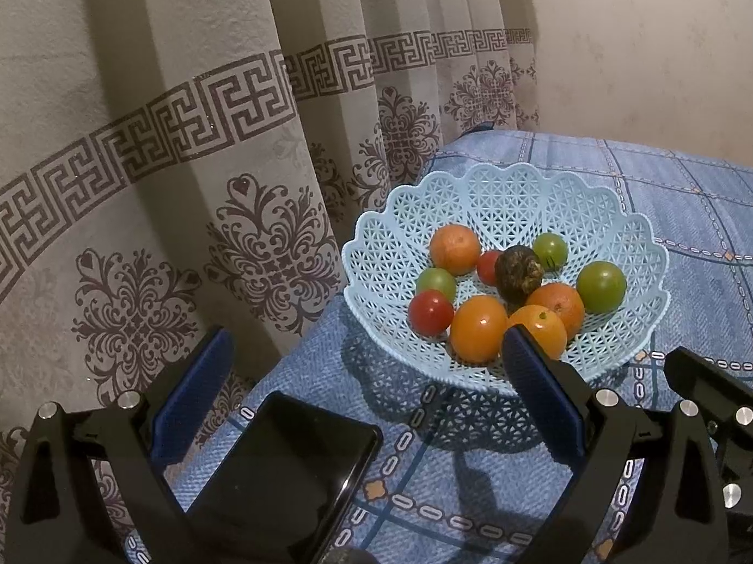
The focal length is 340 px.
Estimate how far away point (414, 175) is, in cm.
46.0
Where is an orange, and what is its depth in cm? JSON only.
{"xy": [454, 248], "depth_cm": 23.5}
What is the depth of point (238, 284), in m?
0.245
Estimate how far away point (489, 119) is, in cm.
67.5
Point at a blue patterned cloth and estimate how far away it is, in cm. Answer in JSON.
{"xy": [464, 481], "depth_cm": 12.6}
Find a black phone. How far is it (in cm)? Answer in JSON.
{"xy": [270, 508], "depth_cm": 12.2}
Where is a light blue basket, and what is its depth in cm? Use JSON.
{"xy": [512, 204], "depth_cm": 27.0}
